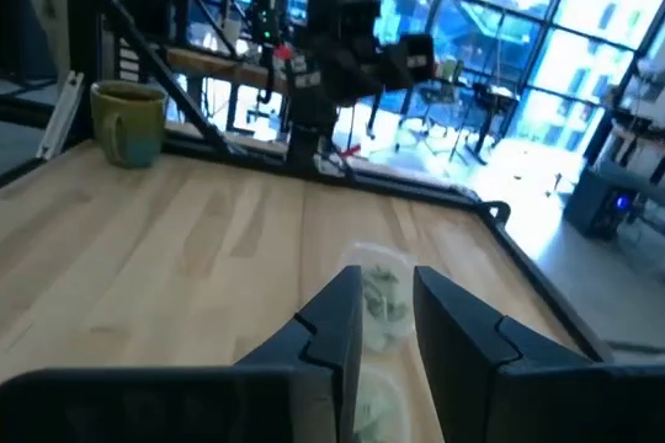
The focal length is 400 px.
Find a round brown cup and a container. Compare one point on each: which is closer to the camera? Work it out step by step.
Round brown cup: at (133, 118), depth ≈ 55.5 cm
Container: at (386, 302), depth ≈ 42.3 cm
Compare the depths: 42.3 < 55.5
Closer to the camera: container
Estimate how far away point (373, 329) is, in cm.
41.1
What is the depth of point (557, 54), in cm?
415.4
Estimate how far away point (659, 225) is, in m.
3.23
